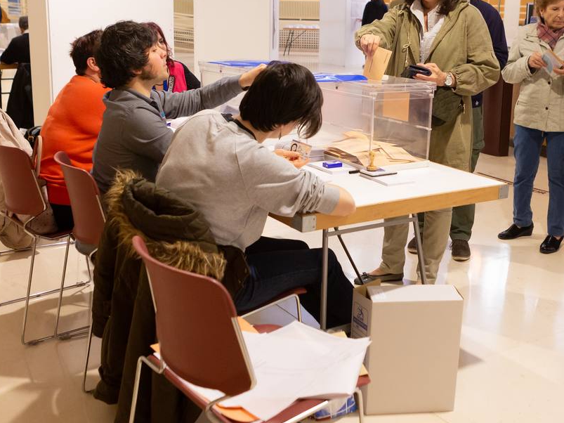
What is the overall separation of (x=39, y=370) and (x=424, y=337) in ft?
4.85

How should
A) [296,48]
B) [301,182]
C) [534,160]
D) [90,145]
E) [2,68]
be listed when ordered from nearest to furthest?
[301,182] < [90,145] < [534,160] < [2,68] < [296,48]

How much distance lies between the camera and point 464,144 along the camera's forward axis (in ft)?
11.4

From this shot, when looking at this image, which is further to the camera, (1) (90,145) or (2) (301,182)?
(1) (90,145)

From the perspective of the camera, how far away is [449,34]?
332 centimetres

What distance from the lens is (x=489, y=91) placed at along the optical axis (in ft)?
22.4

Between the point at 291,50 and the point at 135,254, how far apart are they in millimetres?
15965

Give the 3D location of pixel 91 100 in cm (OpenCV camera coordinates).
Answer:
(-82, -48, 326)

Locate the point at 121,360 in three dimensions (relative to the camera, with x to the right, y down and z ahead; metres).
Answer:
(-0.50, 0.46, 2.35)

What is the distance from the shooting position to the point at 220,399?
171cm

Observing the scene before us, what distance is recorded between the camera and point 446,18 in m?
3.35

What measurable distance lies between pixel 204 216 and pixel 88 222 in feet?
2.54

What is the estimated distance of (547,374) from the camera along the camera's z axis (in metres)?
2.88

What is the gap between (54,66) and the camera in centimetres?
493

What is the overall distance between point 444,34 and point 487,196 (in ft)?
3.23

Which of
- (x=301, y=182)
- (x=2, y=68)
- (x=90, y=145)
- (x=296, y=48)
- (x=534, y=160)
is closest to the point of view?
(x=301, y=182)

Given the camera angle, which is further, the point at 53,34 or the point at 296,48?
the point at 296,48

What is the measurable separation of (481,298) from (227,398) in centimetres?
217

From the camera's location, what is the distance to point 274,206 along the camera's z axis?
212cm

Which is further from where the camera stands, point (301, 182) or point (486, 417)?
point (486, 417)

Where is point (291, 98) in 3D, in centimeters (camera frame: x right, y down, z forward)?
(3, -32, 214)

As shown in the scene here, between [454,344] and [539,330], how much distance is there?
36.0 inches

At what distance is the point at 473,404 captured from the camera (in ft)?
8.72
